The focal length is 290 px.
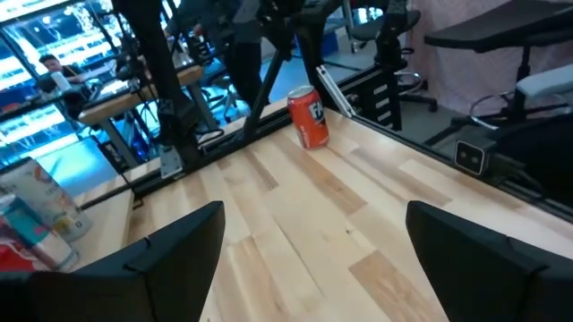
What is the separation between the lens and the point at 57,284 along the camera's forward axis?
0.039m

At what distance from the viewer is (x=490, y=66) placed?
1.715 m

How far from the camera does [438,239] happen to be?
87 millimetres

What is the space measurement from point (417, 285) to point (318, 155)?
1.218ft

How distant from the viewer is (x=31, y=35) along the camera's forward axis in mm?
2929

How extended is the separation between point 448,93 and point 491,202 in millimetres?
1968

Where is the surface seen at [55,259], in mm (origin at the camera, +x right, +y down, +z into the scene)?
(-359, 147, 439)

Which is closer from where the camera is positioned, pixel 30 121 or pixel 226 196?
pixel 226 196

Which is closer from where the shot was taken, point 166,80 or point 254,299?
point 254,299

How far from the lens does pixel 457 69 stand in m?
1.942

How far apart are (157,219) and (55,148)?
12.406 ft

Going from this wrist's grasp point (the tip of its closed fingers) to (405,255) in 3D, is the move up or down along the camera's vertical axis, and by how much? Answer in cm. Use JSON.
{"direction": "down", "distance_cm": 10.2}

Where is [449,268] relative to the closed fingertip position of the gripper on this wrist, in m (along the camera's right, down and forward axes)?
(0.036, 0.011, -0.027)

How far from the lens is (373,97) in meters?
0.829

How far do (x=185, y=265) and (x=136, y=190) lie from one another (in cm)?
70.7

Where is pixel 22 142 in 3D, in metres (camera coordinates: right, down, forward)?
(-3.050, -0.248, 3.283)

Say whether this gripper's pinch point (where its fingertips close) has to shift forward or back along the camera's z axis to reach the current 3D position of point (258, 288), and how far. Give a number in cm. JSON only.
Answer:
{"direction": "forward", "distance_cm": 28.9}

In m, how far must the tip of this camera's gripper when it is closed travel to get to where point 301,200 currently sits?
0.434

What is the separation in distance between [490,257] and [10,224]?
544 mm

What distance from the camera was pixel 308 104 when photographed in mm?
593

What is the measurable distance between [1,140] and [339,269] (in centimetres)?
435.7

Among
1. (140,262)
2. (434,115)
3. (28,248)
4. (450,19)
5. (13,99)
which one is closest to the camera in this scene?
(140,262)

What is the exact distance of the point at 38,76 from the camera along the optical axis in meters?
2.965

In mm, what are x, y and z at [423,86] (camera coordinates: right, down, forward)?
(1068, -624, 2303)

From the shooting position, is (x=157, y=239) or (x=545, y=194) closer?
(x=157, y=239)

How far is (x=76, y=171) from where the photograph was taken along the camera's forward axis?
2.863 metres

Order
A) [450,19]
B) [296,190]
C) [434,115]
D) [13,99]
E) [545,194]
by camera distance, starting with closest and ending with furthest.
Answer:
[545,194], [296,190], [450,19], [434,115], [13,99]
